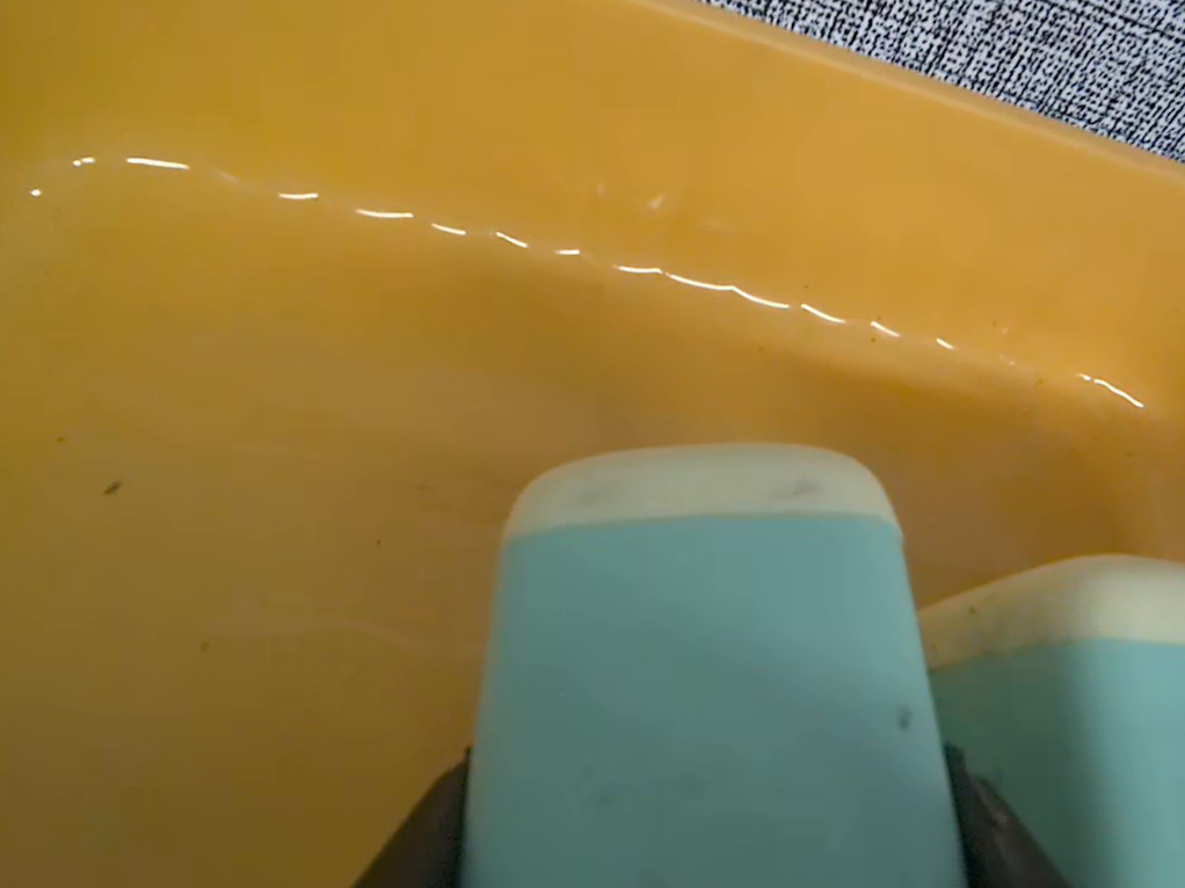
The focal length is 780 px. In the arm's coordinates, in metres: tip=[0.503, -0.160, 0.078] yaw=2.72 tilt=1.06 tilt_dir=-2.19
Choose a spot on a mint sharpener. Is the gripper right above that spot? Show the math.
Mint sharpener: pixel (697, 630)
Where the gripper would land: (703, 812)
Error right in the image ≈ -0.009 m
Error up in the image ≈ 0.013 m
Image right, in the arm's axes = (cos(yaw), sin(yaw)) = (cos(2.72), sin(2.72)) = (-0.912, 0.409)
Image up, in the arm's axes = (-sin(yaw), cos(yaw)) = (-0.409, -0.912)
Move = error right × image right + error up × image up = -0.009 × (-0.912, 0.409) + 0.013 × (-0.409, -0.912) = (0.003, -0.016) m
Target = tip + move = (0.503, -0.160) + (0.003, -0.016) = (0.506, -0.176) m
Distance to move = √(0.003² + (-0.016)²) = 0.016 m
Lined up (within 0.02 m)? 0.016 < 0.02, so yes
